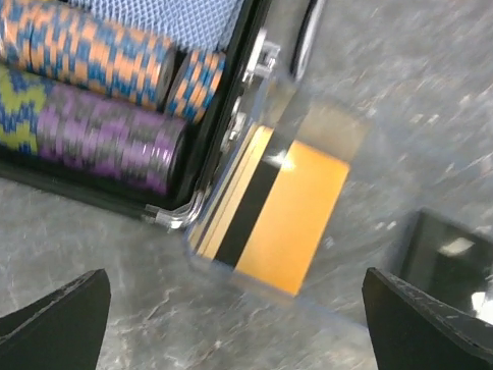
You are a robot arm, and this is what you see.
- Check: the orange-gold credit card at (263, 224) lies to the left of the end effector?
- No.
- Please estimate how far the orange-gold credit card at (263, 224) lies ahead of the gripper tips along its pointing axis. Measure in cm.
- I'd say 7.3 centimeters.
